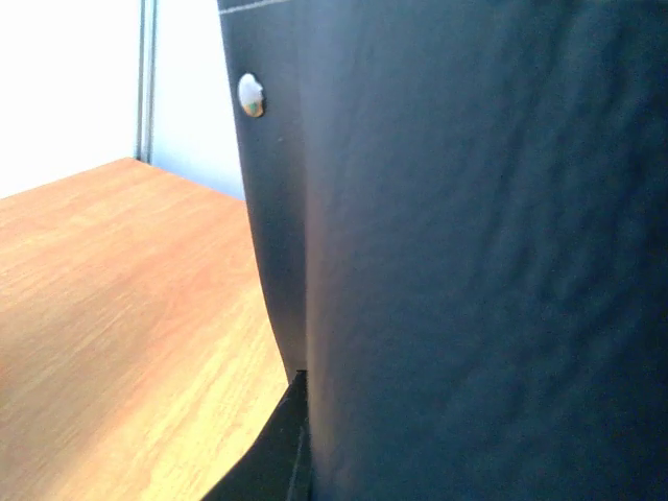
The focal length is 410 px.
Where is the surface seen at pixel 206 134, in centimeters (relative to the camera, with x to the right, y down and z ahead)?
(-25.2, -22.9, 82.3)

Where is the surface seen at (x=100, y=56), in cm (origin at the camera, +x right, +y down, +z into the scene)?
(-40.0, -33.2, 70.3)

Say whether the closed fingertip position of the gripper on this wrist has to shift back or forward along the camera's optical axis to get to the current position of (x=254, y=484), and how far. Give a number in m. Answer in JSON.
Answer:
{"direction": "back", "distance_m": 0.042}

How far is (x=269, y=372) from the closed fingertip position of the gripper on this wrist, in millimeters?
404

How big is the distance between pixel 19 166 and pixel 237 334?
461 millimetres

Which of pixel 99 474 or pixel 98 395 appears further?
pixel 98 395

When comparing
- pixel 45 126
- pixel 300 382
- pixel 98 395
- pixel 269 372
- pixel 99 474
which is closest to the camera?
pixel 300 382

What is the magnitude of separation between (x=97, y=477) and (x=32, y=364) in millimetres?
147

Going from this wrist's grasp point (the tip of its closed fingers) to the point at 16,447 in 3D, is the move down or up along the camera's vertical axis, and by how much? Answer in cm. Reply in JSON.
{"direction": "down", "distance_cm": 13.5}

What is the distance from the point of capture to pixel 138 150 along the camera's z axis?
0.872 metres

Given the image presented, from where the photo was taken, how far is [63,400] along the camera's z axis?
386 mm

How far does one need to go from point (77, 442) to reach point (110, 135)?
0.620m

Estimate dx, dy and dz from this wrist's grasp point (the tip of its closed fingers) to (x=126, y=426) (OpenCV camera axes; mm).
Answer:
(-192, 134, 285)

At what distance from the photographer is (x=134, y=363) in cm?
44.0

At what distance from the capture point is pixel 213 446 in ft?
1.266

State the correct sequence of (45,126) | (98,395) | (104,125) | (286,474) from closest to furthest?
(286,474)
(98,395)
(45,126)
(104,125)

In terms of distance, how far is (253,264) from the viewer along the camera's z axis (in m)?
0.646

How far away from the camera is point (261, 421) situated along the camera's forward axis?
0.421 metres

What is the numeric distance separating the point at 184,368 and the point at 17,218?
37.8cm

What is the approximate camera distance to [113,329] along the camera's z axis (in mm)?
472

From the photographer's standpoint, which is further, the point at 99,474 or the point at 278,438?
the point at 99,474

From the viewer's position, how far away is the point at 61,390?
0.393 m

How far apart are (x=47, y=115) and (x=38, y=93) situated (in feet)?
0.127

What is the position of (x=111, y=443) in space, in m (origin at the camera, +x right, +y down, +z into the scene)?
(-0.198, 0.176, 0.364)

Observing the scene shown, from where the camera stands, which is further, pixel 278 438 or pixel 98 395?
pixel 98 395

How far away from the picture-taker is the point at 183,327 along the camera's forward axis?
50.2cm

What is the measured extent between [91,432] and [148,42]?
0.692m
